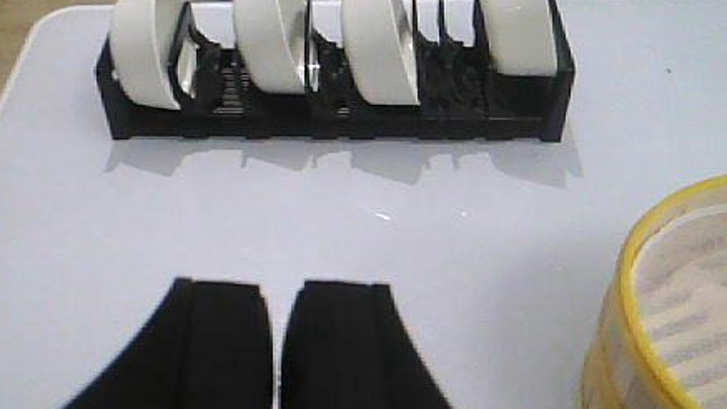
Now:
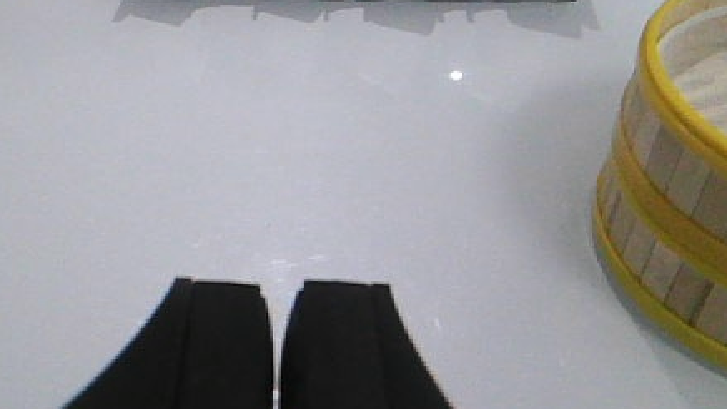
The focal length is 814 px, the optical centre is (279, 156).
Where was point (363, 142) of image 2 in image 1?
hidden
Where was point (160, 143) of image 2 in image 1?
hidden
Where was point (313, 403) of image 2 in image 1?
on the gripper
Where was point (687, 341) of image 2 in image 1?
out of view
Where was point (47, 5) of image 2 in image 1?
[38, 153]
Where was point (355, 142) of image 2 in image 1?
hidden
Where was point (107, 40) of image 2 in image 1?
[98, 195]
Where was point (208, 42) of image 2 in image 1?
[198, 196]
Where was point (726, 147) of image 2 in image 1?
out of view
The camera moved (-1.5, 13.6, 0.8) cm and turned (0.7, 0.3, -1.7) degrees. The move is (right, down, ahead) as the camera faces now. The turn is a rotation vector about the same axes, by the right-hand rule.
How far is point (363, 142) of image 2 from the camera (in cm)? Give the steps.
Match in image 1: hidden, so can't triangulate
Depth: about 58.1 cm
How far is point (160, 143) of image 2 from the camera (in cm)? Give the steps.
Match in image 1: hidden, so can't triangulate
Depth: about 59.0 cm
